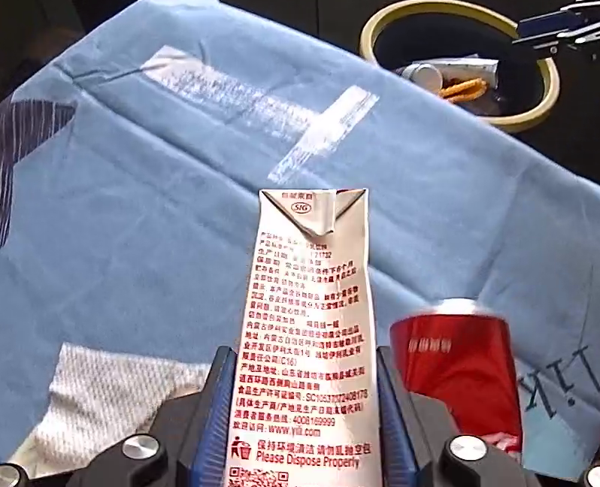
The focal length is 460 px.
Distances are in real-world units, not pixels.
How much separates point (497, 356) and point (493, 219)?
13.0 centimetres

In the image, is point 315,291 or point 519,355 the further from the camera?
point 519,355

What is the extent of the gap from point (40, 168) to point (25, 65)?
1.648 metres

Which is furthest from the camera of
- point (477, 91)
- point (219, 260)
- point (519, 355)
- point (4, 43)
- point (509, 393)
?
point (4, 43)

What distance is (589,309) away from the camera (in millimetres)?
269

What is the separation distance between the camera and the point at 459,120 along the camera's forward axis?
13.85 inches

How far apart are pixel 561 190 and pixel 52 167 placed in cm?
41.3

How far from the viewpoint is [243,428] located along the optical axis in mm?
100

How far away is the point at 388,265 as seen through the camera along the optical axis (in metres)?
0.294

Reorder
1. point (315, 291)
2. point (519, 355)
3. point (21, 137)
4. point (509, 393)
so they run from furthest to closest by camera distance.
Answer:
point (21, 137), point (519, 355), point (509, 393), point (315, 291)

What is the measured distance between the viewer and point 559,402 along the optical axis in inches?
9.50

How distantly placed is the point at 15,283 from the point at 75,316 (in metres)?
0.066

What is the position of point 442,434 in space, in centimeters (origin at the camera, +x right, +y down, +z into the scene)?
(2.7, 3.6, 7.9)

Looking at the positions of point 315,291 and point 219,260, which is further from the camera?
point 219,260

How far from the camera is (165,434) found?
0.258ft

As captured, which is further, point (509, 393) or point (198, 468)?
point (509, 393)

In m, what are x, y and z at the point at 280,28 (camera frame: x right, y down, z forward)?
(-0.019, -0.209, 0.418)

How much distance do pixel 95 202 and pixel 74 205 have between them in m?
0.019

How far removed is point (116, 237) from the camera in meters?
0.315

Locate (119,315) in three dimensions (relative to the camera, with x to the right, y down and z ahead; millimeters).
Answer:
(-119, 47, 286)

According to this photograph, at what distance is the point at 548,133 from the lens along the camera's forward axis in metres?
0.864

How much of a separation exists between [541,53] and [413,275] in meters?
0.197

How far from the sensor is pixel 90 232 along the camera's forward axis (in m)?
0.318
